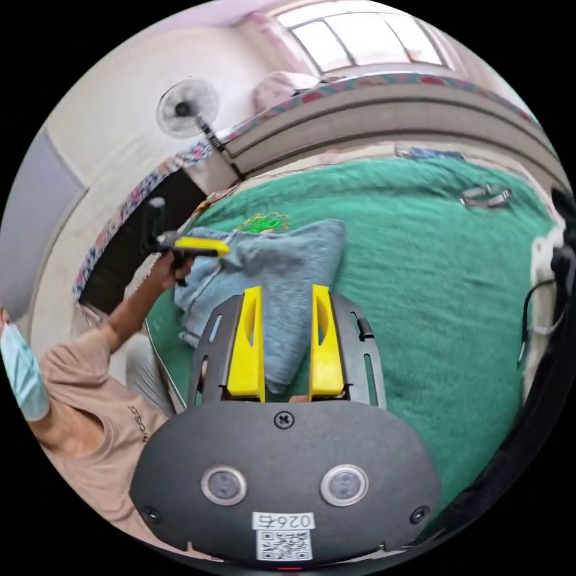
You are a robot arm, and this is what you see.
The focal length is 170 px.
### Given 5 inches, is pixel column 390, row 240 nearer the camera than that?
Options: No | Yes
No

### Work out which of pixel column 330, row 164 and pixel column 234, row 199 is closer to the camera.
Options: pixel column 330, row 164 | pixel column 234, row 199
pixel column 330, row 164

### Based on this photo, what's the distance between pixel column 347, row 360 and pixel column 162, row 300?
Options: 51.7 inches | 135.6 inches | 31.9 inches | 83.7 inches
31.9 inches

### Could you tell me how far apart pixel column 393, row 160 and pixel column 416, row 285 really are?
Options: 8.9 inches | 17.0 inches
17.0 inches

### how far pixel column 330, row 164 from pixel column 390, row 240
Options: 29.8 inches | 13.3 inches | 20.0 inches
20.0 inches

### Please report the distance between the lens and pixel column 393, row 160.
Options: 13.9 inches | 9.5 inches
13.9 inches

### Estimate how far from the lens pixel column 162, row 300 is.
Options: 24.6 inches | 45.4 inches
24.6 inches

